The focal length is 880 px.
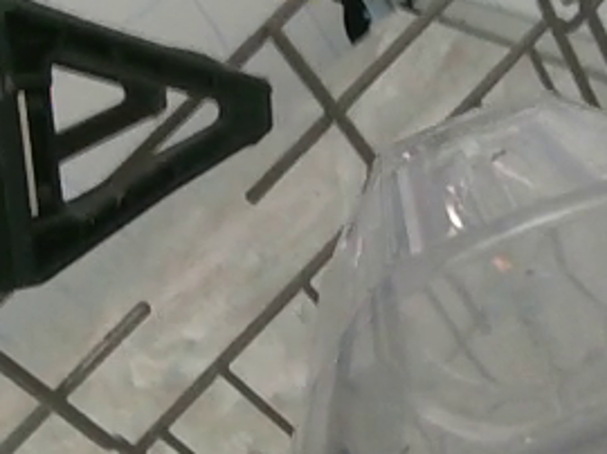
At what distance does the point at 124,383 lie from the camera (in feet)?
1.932

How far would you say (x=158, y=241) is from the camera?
68.5 centimetres

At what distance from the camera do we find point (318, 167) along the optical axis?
0.636 m

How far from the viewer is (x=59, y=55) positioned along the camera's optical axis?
0.194m

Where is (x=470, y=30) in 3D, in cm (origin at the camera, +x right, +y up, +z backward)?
(12.6, 14.9, -66.3)

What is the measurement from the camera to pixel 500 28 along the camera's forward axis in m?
0.658

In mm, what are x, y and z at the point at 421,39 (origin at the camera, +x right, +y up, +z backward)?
(90, 144, -672)

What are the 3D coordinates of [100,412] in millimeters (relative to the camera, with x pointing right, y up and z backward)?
(-134, -122, -581)

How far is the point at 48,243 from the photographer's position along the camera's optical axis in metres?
0.200

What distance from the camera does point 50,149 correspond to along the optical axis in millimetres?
203

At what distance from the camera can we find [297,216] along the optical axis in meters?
0.608

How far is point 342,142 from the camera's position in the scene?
0.638 metres
